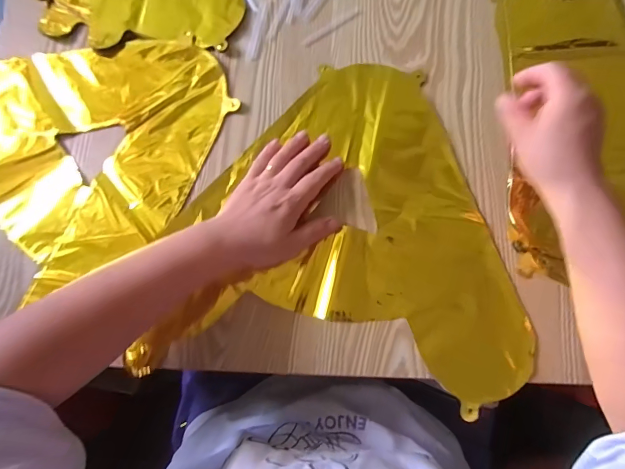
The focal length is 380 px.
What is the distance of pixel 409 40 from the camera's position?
44.1 centimetres

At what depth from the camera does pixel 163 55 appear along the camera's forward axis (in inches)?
18.18

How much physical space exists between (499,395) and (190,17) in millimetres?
531

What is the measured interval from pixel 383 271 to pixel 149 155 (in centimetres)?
28.5

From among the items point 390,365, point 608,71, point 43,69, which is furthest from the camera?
point 43,69

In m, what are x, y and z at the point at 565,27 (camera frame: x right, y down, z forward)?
(0.298, -0.243, 0.429)

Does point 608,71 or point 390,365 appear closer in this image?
point 390,365

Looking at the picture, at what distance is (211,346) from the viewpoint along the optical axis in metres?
0.386

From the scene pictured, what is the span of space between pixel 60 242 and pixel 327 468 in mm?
353

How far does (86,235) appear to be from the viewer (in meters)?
0.433

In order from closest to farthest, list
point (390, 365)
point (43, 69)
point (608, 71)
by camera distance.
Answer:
point (390, 365)
point (608, 71)
point (43, 69)

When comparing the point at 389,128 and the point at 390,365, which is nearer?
the point at 390,365

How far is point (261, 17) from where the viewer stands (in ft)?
1.527

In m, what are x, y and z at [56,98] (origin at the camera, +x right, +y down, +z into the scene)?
(-0.287, -0.153, 0.459)

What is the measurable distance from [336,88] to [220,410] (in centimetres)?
42.8

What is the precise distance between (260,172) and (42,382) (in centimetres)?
24.6

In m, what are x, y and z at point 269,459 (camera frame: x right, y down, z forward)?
(-0.032, 0.171, 0.295)

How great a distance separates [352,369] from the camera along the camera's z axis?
14.51 inches

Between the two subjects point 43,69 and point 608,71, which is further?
point 43,69

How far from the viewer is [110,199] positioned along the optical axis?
43.4cm

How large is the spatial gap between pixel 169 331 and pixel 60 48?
36.6cm

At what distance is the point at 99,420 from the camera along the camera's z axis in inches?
33.18

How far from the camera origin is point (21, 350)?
283 millimetres
